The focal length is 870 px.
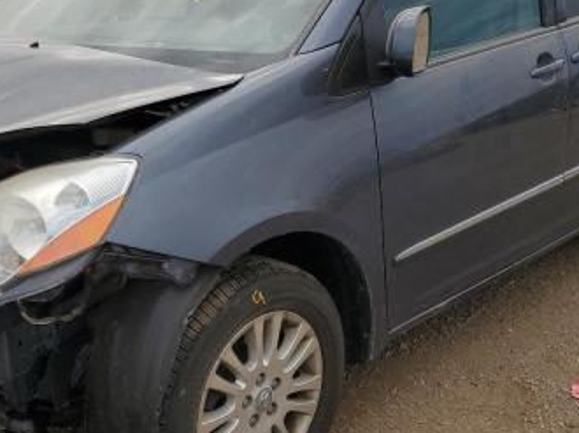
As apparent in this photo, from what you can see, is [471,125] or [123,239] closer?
[123,239]

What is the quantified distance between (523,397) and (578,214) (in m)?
0.92

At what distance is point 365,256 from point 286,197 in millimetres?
421

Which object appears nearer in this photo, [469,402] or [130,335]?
[130,335]

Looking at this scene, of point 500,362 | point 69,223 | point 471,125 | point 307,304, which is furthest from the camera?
point 500,362

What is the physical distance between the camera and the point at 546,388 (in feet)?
10.9

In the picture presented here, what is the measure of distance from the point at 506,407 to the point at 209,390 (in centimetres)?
134

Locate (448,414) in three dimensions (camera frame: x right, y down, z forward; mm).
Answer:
(563, 705, 3139)

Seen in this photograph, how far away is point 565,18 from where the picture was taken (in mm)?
3486

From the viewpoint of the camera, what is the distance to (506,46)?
10.4ft

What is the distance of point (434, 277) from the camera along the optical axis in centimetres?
299

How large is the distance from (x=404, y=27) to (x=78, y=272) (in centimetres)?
120

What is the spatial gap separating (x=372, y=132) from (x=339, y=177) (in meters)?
0.20

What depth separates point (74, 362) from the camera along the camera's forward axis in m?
2.27

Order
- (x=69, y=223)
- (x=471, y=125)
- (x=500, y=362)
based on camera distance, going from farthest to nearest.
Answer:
(x=500, y=362) → (x=471, y=125) → (x=69, y=223)

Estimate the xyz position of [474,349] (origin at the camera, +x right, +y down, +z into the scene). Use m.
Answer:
(0.75, 0.54, 3.61)

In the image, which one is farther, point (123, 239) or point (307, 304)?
point (307, 304)

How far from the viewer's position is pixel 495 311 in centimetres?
397

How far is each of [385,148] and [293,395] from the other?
786 millimetres

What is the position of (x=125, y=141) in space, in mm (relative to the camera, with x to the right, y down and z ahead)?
(-407, -187, 2150)

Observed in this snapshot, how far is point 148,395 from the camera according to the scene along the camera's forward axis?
2155 mm

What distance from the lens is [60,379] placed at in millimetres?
2254

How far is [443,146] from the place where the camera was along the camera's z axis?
2.85 m
